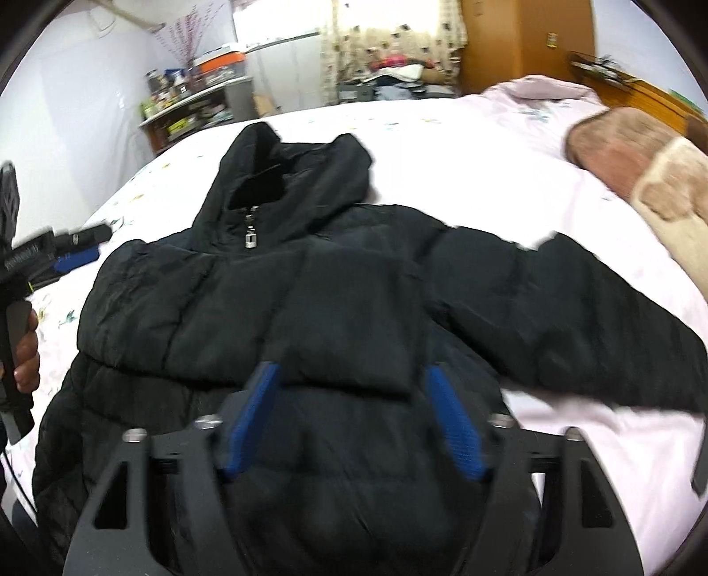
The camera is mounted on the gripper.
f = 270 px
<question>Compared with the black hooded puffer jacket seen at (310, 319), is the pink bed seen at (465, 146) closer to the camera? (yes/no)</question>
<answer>no</answer>
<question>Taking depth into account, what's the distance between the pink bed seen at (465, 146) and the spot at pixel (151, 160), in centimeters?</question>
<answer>190.6 cm</answer>
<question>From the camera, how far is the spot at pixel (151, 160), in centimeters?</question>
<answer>130.2 cm</answer>
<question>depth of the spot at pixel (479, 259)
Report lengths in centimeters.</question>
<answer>22.8 cm</answer>
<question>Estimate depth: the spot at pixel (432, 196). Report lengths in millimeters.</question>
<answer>363 mm</answer>
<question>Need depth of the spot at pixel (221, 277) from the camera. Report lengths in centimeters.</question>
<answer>23.6 cm</answer>
